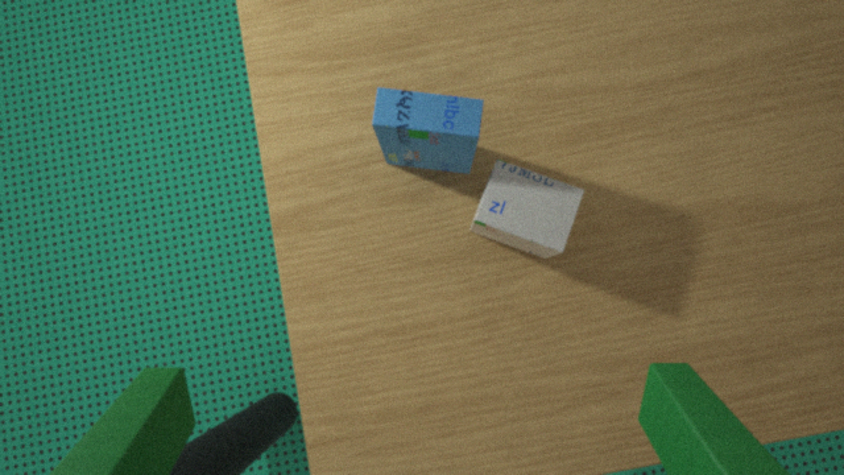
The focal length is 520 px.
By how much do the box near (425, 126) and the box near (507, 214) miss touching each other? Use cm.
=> 1.9 cm.
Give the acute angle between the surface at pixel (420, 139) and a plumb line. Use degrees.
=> 0°.
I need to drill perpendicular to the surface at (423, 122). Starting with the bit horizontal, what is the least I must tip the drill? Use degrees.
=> 90°.
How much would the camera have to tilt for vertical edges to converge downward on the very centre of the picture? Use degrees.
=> 7°.
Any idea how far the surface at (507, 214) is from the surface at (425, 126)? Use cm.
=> 10.1 cm.
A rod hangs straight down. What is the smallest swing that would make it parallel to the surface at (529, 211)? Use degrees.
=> 90°.
